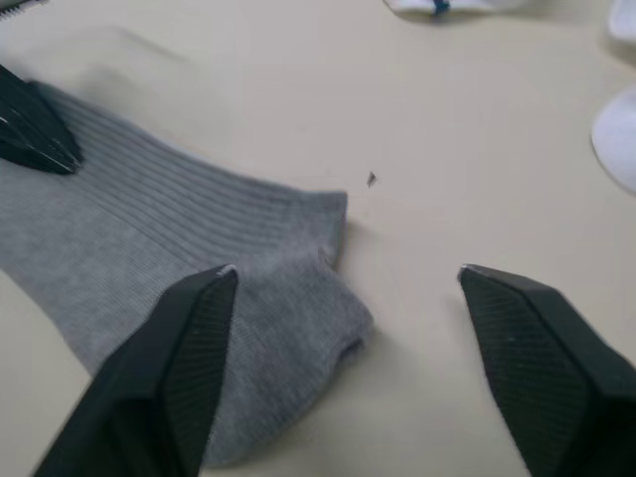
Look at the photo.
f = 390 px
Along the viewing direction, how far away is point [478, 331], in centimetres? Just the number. 9.5
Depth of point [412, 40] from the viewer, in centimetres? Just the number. 20.1
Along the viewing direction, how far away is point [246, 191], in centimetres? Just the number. 14.9
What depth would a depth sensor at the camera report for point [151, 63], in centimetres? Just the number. 21.1
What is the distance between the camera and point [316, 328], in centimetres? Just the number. 11.6
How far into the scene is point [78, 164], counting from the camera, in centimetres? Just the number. 17.0
